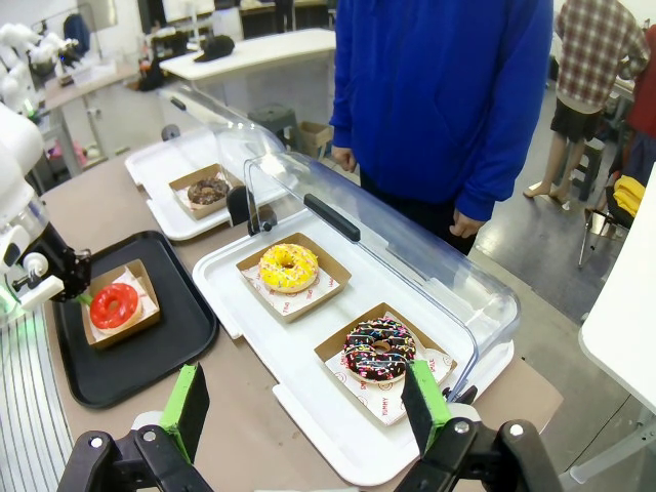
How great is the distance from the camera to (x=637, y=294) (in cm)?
54.7

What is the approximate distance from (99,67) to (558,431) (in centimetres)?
329.0

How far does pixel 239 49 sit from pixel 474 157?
5.844 feet

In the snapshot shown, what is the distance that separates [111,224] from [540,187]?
221.1 centimetres

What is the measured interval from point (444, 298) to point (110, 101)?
151.59 inches

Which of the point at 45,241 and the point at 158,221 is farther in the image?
the point at 158,221

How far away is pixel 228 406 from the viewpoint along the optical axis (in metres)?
0.446

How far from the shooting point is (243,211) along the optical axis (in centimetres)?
70.8

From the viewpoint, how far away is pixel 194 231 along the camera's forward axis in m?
0.672

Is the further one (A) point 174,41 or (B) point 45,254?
(A) point 174,41

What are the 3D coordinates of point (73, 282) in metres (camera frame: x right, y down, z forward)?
(-0.407, 0.046, 0.494)

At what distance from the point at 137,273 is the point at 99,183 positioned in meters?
0.449

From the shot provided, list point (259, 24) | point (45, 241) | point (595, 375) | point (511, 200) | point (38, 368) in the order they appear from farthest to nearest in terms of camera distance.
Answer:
point (259, 24)
point (511, 200)
point (595, 375)
point (38, 368)
point (45, 241)

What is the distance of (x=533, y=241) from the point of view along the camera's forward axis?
1.753m

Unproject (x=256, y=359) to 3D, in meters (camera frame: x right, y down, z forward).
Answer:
(-0.101, 0.149, 0.502)

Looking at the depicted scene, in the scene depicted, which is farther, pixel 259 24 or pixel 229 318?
pixel 259 24

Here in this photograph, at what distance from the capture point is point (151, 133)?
297.3cm

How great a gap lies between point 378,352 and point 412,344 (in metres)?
0.047

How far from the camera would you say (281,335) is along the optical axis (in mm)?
524

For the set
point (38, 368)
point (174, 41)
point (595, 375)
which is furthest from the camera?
point (174, 41)

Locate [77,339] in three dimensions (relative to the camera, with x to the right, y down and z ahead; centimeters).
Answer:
(-42.4, 14.6, 51.4)

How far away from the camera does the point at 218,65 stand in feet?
5.328

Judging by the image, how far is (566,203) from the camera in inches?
77.27
